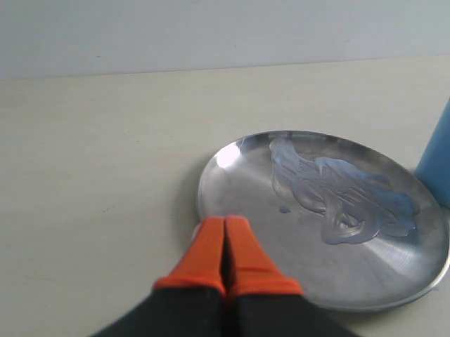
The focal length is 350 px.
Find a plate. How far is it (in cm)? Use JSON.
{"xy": [242, 185], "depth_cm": 39.5}
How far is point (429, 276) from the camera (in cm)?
30.0
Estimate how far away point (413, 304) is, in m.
0.289
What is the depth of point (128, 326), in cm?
5.9
